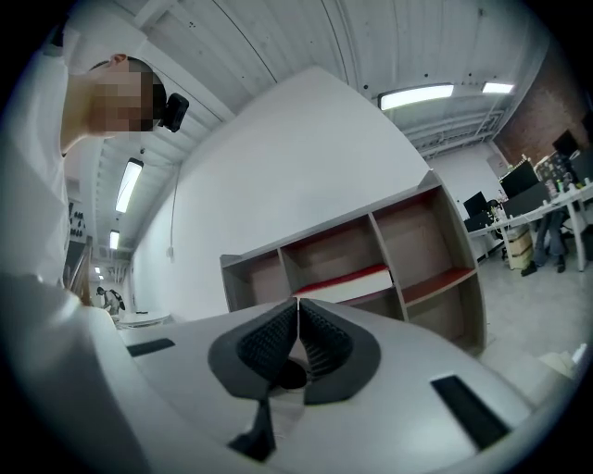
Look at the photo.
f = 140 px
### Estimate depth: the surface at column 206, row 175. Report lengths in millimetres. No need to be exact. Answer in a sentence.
The surface at column 206, row 175 sits about 1038 mm away.

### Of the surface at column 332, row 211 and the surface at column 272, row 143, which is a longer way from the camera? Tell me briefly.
Farther: the surface at column 272, row 143

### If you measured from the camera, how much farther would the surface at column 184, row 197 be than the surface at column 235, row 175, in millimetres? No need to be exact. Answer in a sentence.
It's 304 mm farther away.

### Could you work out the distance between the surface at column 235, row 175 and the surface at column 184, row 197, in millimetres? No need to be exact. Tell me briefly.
~779 mm

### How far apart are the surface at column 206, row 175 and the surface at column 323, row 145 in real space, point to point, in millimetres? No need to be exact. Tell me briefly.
Somewhere around 1021 mm.

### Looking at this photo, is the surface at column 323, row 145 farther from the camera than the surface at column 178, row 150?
No.

